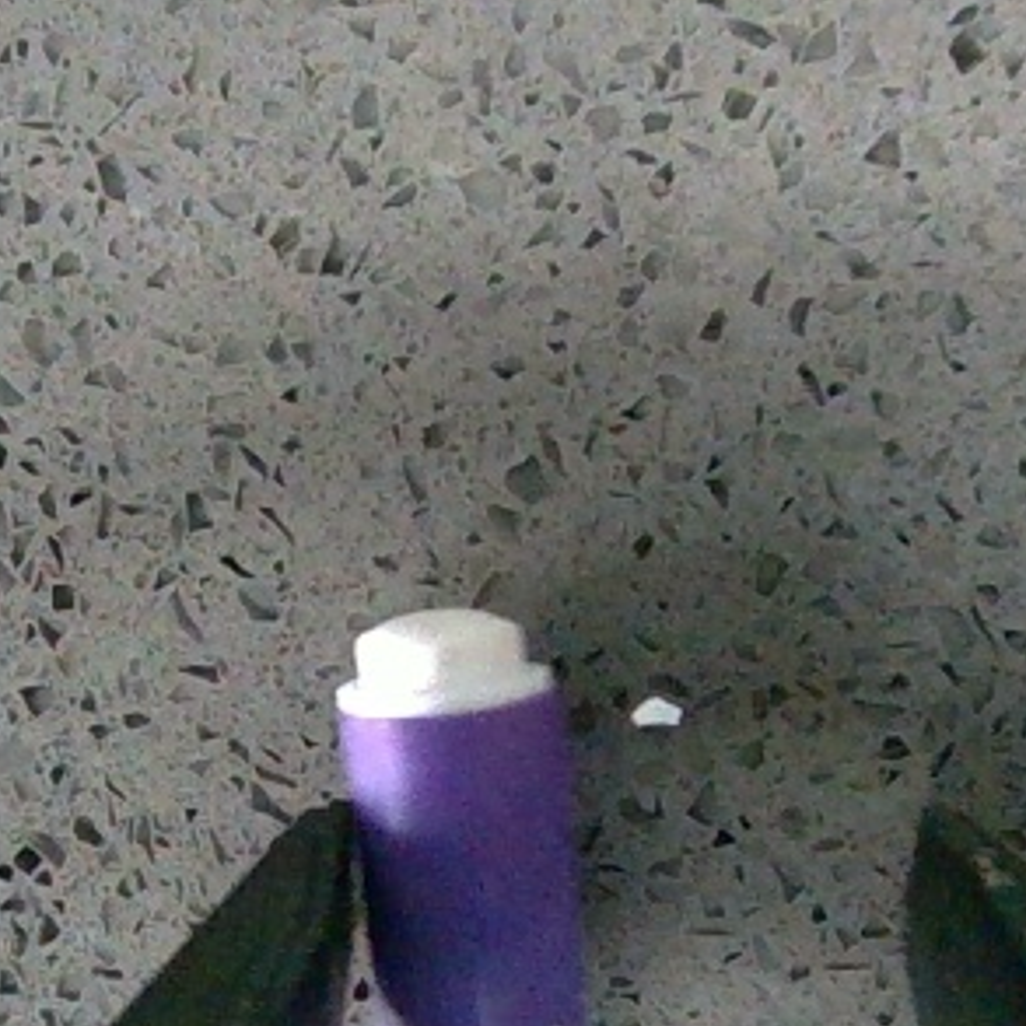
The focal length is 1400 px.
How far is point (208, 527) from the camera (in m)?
0.11
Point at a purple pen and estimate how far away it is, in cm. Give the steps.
Location: (453, 723)
Endpoints: (380, 1016), (582, 993)
Span in the image = sqrt((582 - 380)^2 + (1016 - 993)^2) = 203 px
Actual span: about 1.4 cm
Distance from the camera = focal length * actual span / span in the image = 1400 * 1.4 / 203 = 9.7 cm
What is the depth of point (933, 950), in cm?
9.6
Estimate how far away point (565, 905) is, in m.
0.10
